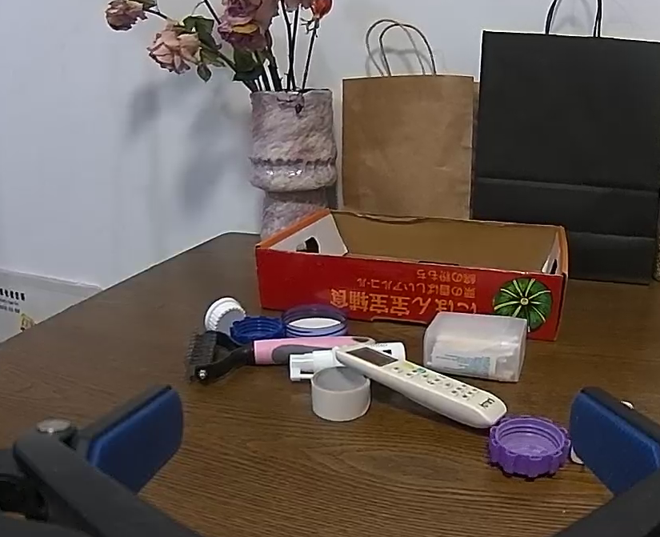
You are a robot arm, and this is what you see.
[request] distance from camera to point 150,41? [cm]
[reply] approximately 103.9 cm
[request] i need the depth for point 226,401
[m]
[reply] approximately 0.475 m
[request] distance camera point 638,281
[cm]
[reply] approximately 73.3 cm
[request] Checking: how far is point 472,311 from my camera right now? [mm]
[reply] approximately 589 mm
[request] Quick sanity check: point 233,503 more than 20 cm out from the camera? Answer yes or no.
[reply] yes
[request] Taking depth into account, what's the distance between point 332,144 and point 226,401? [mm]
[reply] approximately 526 mm
